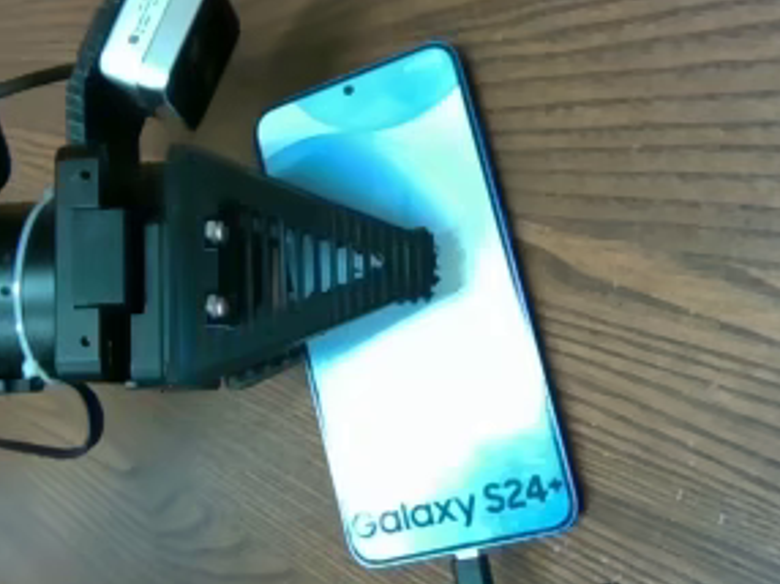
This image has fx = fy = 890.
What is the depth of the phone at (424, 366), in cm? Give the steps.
Actual span ≈ 16.2 cm
Edges: (351, 75), (470, 549)
Span in pixels = √((470 − 351)² + (549 − 75)²) = 489 px
Depth = focal length × actual span / span in pixels = 890 × 16.2 / 489 = 29.5 cm
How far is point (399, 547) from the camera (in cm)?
29.8
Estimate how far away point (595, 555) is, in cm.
26.8
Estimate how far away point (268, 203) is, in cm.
25.2
